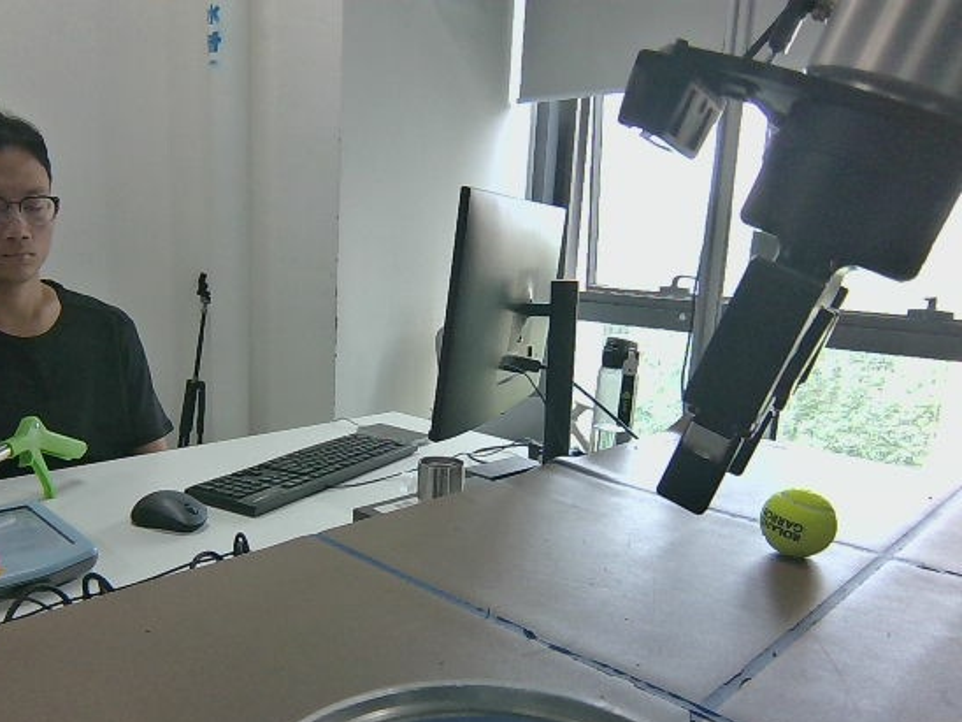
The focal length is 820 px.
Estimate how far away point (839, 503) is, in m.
0.967
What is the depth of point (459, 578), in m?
0.714
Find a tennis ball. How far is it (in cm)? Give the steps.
Location: (799, 519)
Opposite edges: (798, 489), (798, 555)
Apparent span = 555 - 489 = 66 px
True span ≈ 6.4 cm
Depth = focal length × true span / apparent span = 820 × 6.4 / 66 = 79.5 cm
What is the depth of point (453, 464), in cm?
101.3
